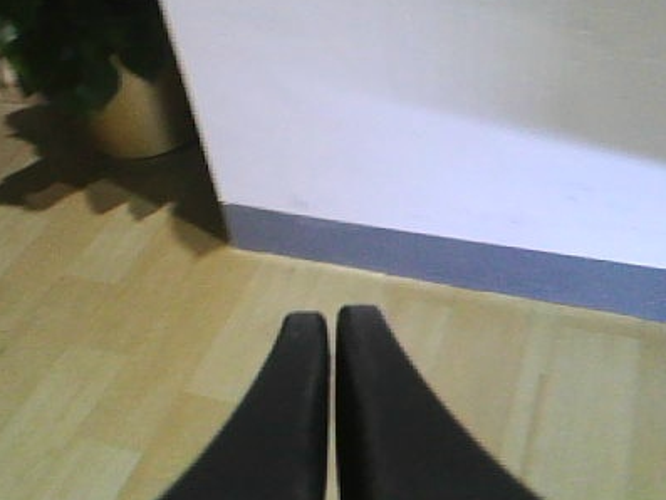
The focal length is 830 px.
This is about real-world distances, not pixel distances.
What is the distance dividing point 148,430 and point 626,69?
0.870 meters

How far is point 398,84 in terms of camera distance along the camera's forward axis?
1194mm

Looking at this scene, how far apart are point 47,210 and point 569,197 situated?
1129 mm

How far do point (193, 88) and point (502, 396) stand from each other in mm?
687

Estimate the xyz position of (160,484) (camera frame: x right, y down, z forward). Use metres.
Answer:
(-0.248, 0.333, 1.239)

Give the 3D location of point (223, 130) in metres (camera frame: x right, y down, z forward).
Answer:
(-0.187, -0.205, 1.409)

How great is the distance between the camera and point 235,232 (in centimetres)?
158.1

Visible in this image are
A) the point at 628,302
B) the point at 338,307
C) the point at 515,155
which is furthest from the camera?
the point at 338,307

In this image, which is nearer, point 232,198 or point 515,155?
point 515,155

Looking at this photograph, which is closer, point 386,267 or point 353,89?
point 353,89

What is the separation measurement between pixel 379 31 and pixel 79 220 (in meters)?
0.895

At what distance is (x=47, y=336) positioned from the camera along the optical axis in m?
1.505

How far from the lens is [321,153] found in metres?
1.354

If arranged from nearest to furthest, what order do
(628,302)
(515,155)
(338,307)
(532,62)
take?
(532,62)
(515,155)
(628,302)
(338,307)

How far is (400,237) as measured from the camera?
141.7 cm

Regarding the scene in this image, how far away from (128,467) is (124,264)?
469mm

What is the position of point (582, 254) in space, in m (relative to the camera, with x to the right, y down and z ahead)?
(0.382, 0.006, 1.282)

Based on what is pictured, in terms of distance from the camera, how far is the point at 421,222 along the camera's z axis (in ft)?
4.506

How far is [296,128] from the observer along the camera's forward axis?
1340 mm

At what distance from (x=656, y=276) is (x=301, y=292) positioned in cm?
58.6

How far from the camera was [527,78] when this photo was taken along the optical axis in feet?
3.605

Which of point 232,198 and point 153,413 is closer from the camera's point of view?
point 153,413

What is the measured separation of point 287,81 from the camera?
1.275 meters
